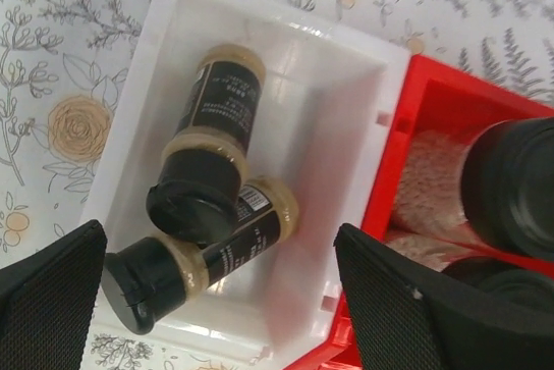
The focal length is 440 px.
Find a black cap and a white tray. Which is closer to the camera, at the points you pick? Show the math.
Black cap: pixel (530, 153), depth ≈ 17.6 cm
White tray: pixel (260, 317), depth ≈ 26.3 cm
Depths: 17.6 < 26.3
Closer: black cap
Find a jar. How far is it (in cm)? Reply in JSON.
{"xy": [191, 199], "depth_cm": 18.0}
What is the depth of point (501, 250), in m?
0.191
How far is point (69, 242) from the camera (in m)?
0.121
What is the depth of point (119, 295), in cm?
19.1
